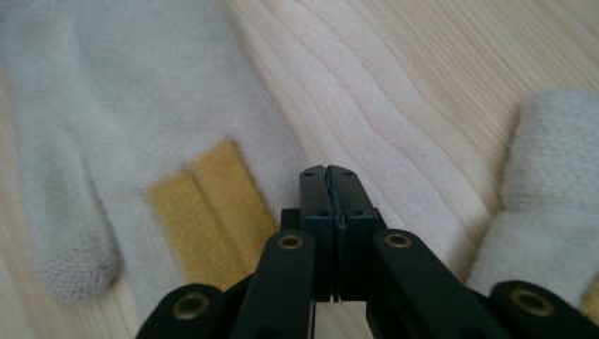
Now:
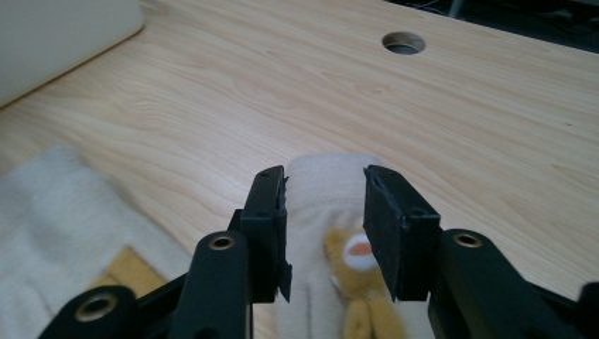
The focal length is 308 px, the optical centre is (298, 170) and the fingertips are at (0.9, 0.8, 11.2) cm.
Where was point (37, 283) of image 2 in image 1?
[80, 136]
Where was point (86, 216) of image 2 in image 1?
[175, 54]
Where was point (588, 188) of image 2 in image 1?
out of view
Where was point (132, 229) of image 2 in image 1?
[244, 110]
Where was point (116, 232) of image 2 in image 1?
[219, 105]
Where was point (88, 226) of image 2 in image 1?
[174, 75]
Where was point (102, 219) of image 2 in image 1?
[200, 71]
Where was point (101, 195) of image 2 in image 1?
[204, 20]
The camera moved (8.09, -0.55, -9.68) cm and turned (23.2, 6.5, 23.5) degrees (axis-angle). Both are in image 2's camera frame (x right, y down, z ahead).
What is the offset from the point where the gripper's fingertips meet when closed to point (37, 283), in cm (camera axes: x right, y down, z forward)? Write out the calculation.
Same point in image 1: (80, 136)
Lens distortion: small
Corrected for the turn = (80, 136) rotated by (-23.2, -6.5, -23.5) degrees = (29, 384)
Shift in y = 384 - 283 = 101 px
Pixels from centre = 384 - 170 = 214 px
Depth = (focal length · move down - pixels from centre · move ahead) / shift = (308 · (-0.55) - 214 · (-9.68)) / 101 = (-169.4 - (-2071.52)) / 101 = 1902.12 / 101 = 18.8 cm
Right of the camera ≈ -16.1 cm
Down from the camera ≈ 7.0 cm
Offset = (right, down, depth) - fingertips = (-16.1, 7.0, 18.8) - (0.9, 0.8, 11.2) = (-17.0, 6.2, 7.6) cm
Is that point where the fingertips would close? no
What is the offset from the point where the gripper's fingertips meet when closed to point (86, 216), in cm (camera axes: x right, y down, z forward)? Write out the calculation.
Same point in image 1: (175, 54)
Lens distortion: small
Corrected for the turn = (175, 54) rotated by (-23.2, -6.5, -23.5) degrees = (126, 244)
Shift in x = 126 - 86 = 40 px
Pixels from centre = 126 - 298 = -172 px
Depth = (focal length · move right - pixels from centre · move ahead) / shift = (308 · 8.09 - (-172) · (-9.68)) / 40 = (2491.72 - 1664.96) / 40 = 826.76 / 40 = 20.7 cm
Right of the camera = (x - centre x) · depth / focal length = (86 - 298) · 20.7 / 308 = -14.2 cm
Down from the camera = (y - centre y) · depth / focal length = (216 - 170) · 20.7 / 308 = 3.1 cm
Offset = (right, down, depth) - fingertips = (-14.2, 3.1, 20.7) - (0.9, 0.8, 11.2) = (-15.1, 2.3, 9.5) cm
Is that point where the fingertips would close? no
